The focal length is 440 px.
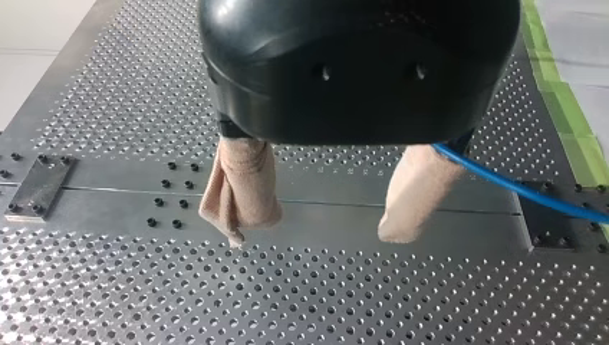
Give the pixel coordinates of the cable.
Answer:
[517,189]

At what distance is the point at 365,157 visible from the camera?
594 mm

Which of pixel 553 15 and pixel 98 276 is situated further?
pixel 553 15

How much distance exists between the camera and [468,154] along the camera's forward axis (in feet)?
1.955

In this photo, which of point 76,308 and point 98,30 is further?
point 98,30

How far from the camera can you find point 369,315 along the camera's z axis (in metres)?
0.461

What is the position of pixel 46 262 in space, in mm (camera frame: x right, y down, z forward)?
(-294, 85, 490)

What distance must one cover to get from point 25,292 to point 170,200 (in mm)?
179

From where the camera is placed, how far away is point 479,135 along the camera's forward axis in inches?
24.40

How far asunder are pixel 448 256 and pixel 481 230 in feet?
0.190

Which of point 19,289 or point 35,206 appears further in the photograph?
point 35,206

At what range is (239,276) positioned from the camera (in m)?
0.481

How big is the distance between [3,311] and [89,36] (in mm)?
504

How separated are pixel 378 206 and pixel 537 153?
9.59 inches

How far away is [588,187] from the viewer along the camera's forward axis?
0.561m

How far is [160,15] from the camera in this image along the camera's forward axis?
0.810 m

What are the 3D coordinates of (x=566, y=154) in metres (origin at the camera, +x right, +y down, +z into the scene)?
(0.351, -0.043, 0.599)

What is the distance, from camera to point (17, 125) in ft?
2.048
